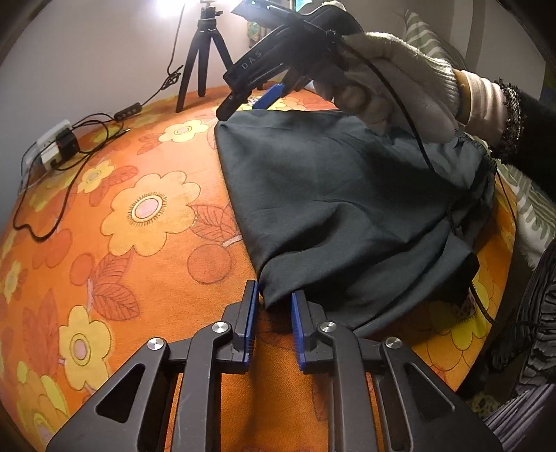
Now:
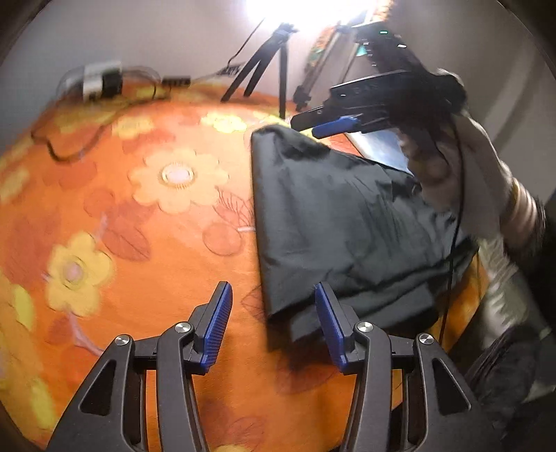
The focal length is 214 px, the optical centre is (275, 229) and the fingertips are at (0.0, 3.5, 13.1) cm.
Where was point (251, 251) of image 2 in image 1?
[244, 265]
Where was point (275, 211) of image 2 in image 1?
[254, 209]
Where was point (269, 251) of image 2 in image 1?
[259, 259]
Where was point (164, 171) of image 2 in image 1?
[132, 211]
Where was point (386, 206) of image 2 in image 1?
[387, 151]
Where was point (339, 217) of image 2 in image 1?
[334, 185]
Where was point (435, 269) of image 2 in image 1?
[465, 205]
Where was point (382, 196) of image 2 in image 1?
[378, 142]
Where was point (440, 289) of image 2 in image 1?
[477, 225]
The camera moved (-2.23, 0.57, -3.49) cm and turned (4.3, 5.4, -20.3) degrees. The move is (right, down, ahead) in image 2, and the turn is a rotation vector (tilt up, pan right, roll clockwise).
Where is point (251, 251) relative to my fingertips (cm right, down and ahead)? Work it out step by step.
In image 1: (244, 265)
Lens distortion: small
Without the rotation = (244, 265) rotated by (-4.3, -5.4, 20.3) degrees = (209, 265)
Disparity in x = 209 - 251 = -42 px
Pixels from centre = 209 - 275 = -66 px
Depth = (focal length * move right - pixels from centre * move ahead) / disparity = (214 * (-2.23) - (-66) * (-3.49)) / (-42) = (-477.22 - 230.34) / (-42) = -707.56 / (-42) = 16.8 cm
Right of the camera = (x - centre x) * depth / focal length = (251 - 275) * 16.8 / 214 = -1.9 cm
Down from the camera = (y - centre y) * depth / focal length = (251 - 229) * 16.8 / 214 = 1.7 cm
From the fingertips = (right, down, depth) - fingertips = (-1.9, 1.7, 16.8) - (0.0, 3.5, 13.1) = (-1.9, -1.8, 3.7) cm
Would the fingertips close on that exact spot? no
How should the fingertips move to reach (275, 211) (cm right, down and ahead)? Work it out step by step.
In image 1: (254, 209)
Lens distortion: small
Without the rotation = (254, 209) rotated by (-4.3, -5.4, 20.3) degrees = (240, 215)
Disparity in x = 240 - 275 = -35 px
Pixels from centre = 240 - 275 = -35 px
Depth = (focal length * move right - pixels from centre * move ahead) / disparity = (214 * (-2.23) - (-35) * (-3.49)) / (-35) = (-477.22 - 122.15) / (-35) = -599.37 / (-35) = 17.1 cm
Right of the camera = (x - centre x) * depth / focal length = (275 - 275) * 17.1 / 214 = 0.0 cm
Down from the camera = (y - centre y) * depth / focal length = (211 - 229) * 17.1 / 214 = -1.4 cm
From the fingertips = (right, down, depth) - fingertips = (0.0, -1.4, 17.1) - (0.0, 3.5, 13.1) = (0.0, -4.9, 4.0) cm
Would the fingertips close on that exact spot? no
